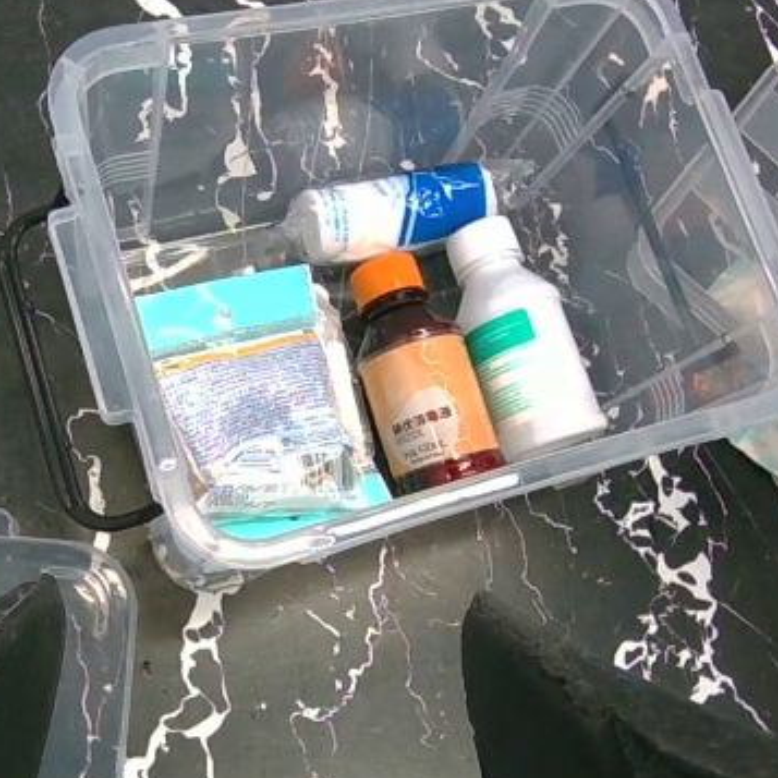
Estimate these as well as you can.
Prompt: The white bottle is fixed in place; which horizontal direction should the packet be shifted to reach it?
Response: right

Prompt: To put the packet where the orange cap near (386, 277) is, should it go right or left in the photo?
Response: right

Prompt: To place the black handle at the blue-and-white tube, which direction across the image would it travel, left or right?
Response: right

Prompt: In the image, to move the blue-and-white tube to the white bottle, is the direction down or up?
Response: down

